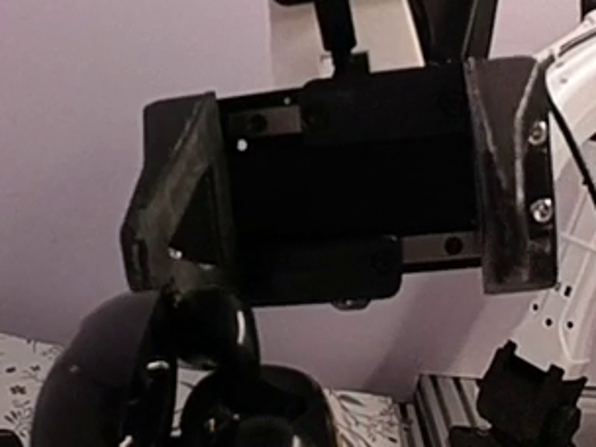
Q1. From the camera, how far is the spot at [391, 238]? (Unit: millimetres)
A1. around 201 millimetres

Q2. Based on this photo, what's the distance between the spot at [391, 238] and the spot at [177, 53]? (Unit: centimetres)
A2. around 53 centimetres

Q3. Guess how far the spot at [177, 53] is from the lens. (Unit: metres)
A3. around 0.67 metres

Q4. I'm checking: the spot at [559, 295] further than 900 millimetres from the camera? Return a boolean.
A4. false

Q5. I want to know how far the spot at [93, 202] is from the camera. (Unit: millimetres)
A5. around 721 millimetres

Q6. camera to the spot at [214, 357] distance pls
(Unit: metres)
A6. around 0.10 metres

